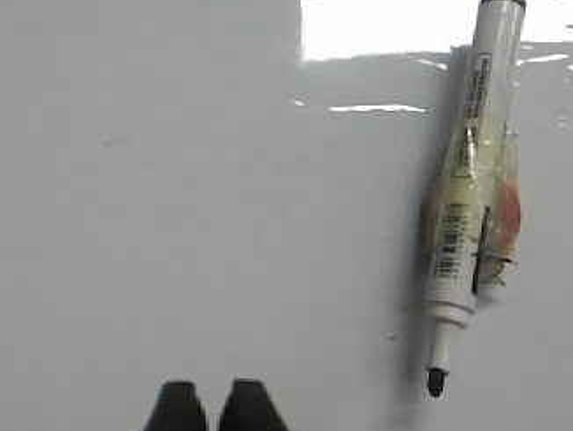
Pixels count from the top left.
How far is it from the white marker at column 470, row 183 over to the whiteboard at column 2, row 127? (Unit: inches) 6.1
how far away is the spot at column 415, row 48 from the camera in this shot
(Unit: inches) 12.2
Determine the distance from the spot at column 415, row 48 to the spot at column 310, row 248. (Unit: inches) 3.3
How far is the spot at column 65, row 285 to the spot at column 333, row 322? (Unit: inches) 3.4
